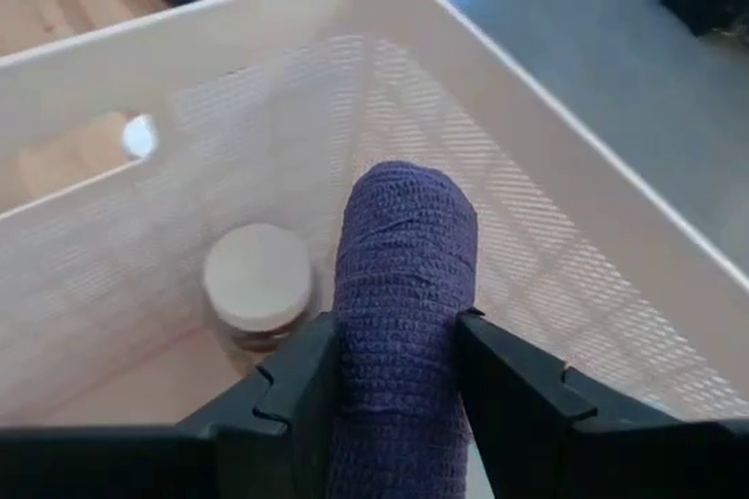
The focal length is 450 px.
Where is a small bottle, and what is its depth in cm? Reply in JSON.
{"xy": [258, 279], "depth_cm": 21.3}
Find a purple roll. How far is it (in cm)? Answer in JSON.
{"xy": [404, 297], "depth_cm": 9.9}
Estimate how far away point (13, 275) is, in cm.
17.5
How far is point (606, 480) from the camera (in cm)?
5.1
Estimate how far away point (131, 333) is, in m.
0.260
